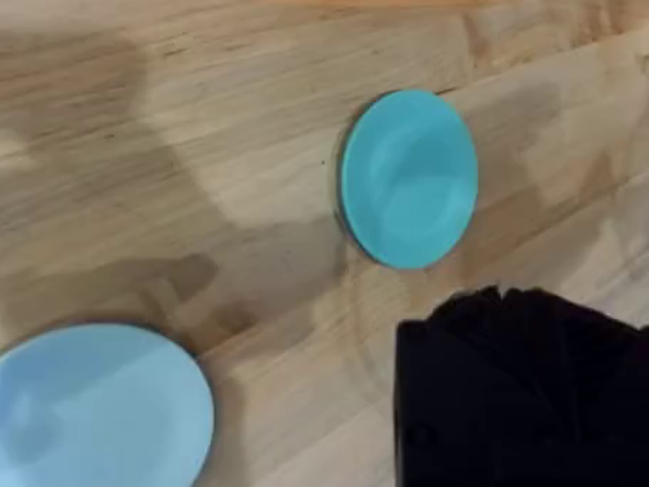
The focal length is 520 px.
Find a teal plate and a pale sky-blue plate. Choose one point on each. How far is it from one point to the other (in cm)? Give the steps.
Teal plate: at (409, 178), depth ~ 34.2 cm
Pale sky-blue plate: at (74, 423), depth ~ 24.0 cm
Offset across the image ~ 20.6 cm
Depth offset = 34.2 - 24.0 = 10.2 cm
Distance = sqrt(offset across the image**2 + depth offset**2) = sqrt(20.6**2 + 10.2**2) = 23.0 cm
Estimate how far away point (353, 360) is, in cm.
34.0
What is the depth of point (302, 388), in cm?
31.8
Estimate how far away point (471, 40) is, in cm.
36.4
